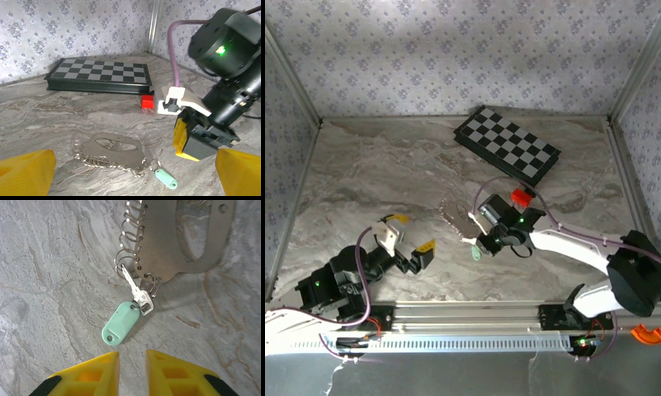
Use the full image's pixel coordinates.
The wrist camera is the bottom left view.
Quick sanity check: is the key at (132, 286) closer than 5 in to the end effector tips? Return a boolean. true
